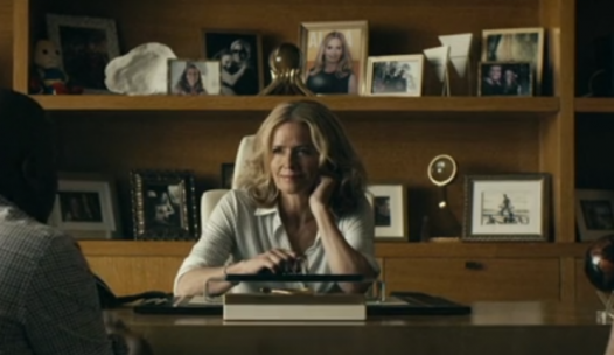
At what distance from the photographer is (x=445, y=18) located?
16.4ft

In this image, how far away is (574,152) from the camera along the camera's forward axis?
4692 mm

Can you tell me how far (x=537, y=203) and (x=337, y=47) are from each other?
85 centimetres

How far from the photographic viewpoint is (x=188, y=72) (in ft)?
15.7

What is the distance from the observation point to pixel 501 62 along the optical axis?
4.80 m

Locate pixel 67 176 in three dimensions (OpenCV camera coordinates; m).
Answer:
(-0.80, 0.00, 4.85)

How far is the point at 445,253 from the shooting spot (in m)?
4.58

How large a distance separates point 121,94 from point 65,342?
9.00 feet

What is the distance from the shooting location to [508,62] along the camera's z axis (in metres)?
4.78

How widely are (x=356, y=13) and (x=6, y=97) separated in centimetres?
286

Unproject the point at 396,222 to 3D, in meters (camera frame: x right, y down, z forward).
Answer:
(0.30, 0.15, 4.87)

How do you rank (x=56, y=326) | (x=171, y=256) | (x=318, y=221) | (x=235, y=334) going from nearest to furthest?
(x=56, y=326), (x=235, y=334), (x=318, y=221), (x=171, y=256)

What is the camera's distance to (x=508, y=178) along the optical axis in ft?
15.8

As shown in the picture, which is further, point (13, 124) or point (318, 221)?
point (318, 221)

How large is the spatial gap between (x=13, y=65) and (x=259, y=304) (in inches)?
96.4

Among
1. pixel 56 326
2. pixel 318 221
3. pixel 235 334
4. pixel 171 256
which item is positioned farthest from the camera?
pixel 171 256

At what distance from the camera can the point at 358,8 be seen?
16.4 feet

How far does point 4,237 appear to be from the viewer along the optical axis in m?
2.10

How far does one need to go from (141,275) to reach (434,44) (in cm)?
128

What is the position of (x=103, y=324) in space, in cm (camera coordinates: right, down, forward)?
(-30, 21, 214)

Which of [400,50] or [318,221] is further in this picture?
[400,50]

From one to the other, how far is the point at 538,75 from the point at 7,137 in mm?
2856

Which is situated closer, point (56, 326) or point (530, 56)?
point (56, 326)
